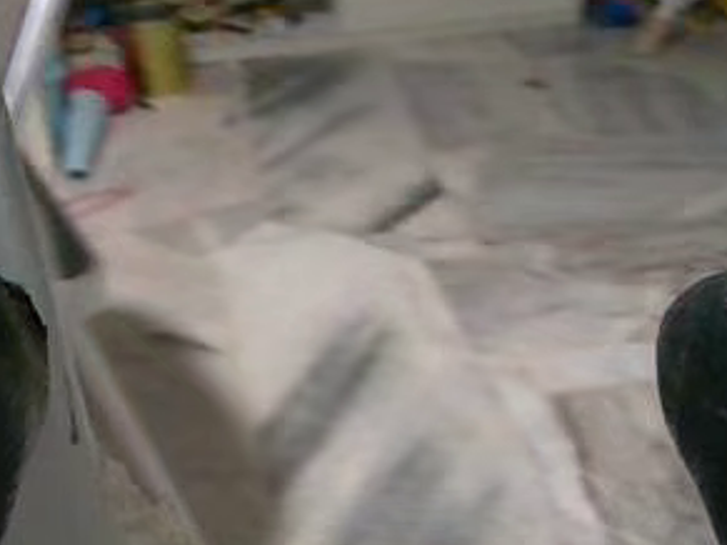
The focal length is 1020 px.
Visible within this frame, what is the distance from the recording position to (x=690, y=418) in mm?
100

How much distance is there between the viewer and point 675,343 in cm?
10.4

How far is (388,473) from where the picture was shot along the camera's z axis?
3.923 ft

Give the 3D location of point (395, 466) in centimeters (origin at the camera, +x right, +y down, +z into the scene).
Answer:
(3.6, 22.9, 120.7)

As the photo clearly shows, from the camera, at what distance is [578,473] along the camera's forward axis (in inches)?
47.15

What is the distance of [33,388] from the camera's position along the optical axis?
0.090 meters

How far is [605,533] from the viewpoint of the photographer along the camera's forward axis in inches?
44.20

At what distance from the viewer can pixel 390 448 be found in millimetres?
1231

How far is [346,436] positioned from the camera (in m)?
1.247

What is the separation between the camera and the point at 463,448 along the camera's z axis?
123.2 cm
